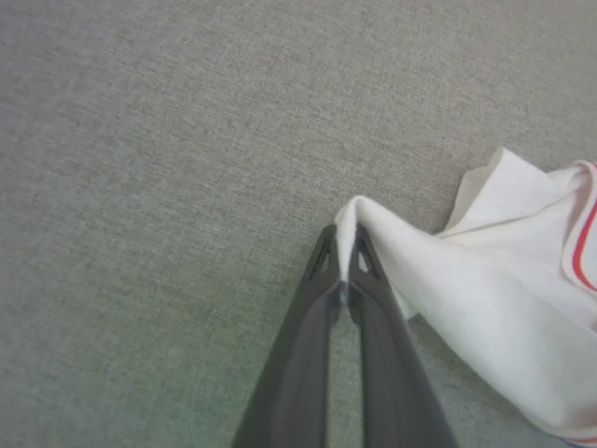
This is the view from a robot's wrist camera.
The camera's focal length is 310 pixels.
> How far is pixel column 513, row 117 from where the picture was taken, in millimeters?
The camera is 136 mm from pixel column 513, row 117.
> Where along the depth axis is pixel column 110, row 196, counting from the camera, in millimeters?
It's roughly 111 mm from the lens.
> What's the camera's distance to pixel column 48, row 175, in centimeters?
It's roughly 11.0 cm from the lens.
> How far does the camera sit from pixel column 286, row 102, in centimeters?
12.6 cm or so.
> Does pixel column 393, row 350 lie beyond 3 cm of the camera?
yes
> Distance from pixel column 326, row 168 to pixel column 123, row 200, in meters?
0.074 m
